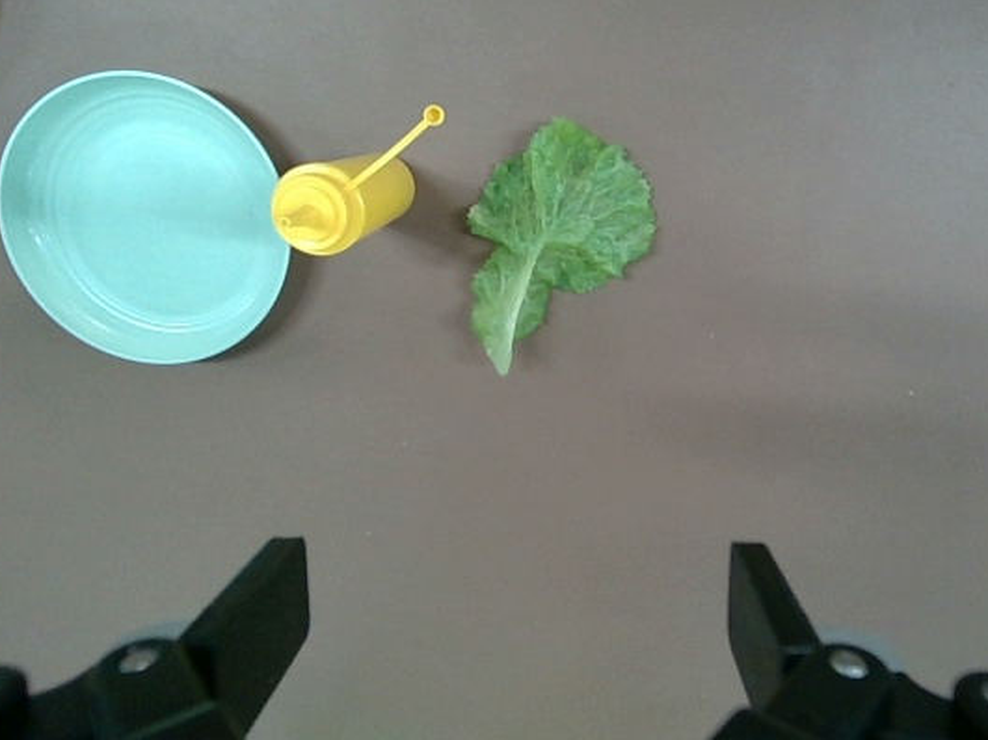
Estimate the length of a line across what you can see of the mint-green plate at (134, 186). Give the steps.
Real size ≈ 19.8 cm
Opposite edges: (118, 72), (162, 362)
Size in the image = √((162 - 118)² + (362 - 72)²) = 293 px
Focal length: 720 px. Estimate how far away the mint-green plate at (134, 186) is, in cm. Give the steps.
Distance = focal length · real size / size in the image = 720 · 19.8 / 293 = 48.7 cm
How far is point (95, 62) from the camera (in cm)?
48.4
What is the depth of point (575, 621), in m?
0.581
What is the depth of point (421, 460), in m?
0.549
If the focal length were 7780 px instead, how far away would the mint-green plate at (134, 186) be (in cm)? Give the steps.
Distance = focal length · real size / size in the image = 7780 · 19.8 / 293 = 525.7 cm
